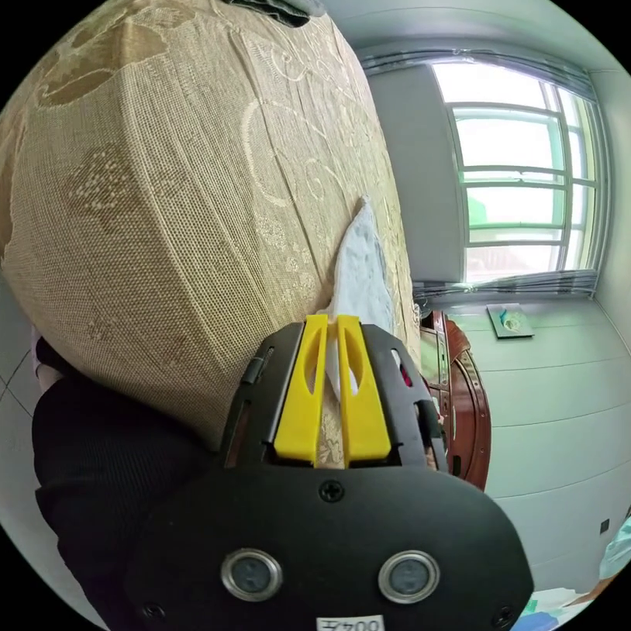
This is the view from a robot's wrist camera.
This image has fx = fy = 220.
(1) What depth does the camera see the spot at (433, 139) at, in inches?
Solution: around 54.3 inches
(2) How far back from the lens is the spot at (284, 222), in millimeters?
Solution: around 165 millimeters
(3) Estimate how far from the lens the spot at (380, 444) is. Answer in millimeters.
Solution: around 60 millimeters
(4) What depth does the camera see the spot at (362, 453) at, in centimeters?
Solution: around 5.8 centimeters
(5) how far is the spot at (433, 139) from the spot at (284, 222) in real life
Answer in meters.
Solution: around 2.181 meters
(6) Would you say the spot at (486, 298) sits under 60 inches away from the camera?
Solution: no
